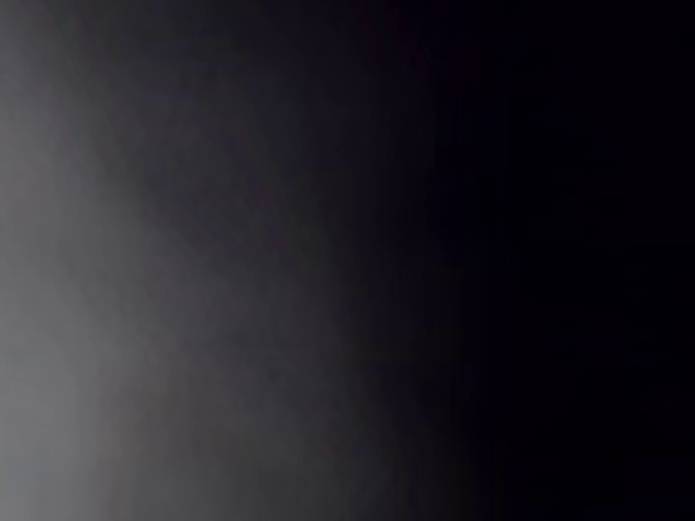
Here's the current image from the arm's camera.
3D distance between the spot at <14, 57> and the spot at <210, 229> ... 3.6 cm
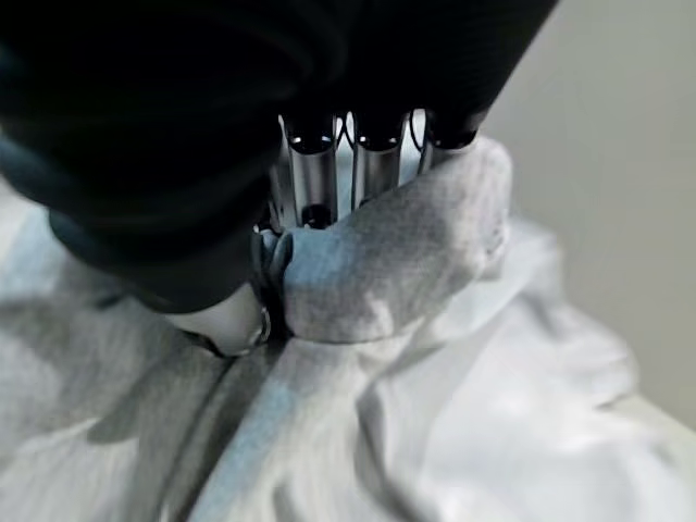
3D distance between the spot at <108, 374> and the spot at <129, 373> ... 0.6 cm
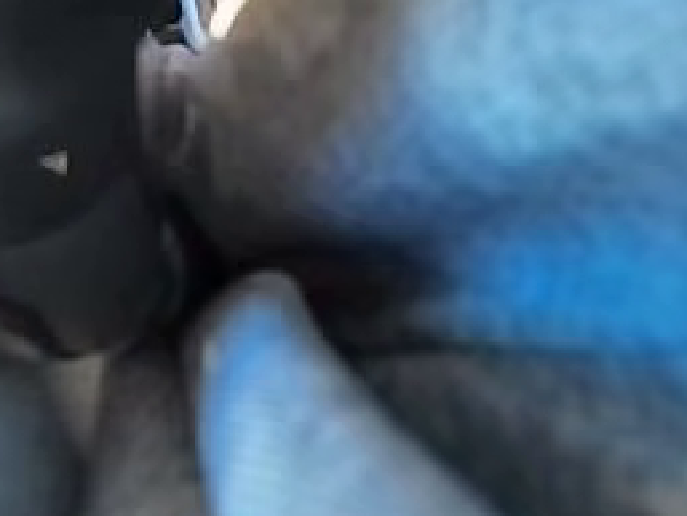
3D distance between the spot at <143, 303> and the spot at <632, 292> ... 5.3 cm
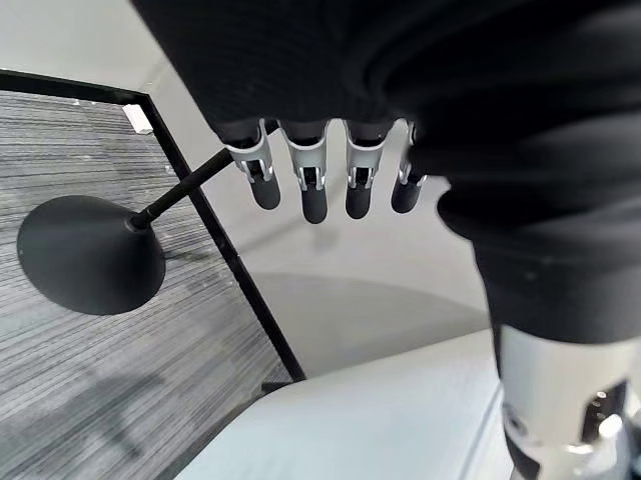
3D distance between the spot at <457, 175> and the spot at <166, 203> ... 64.8 cm
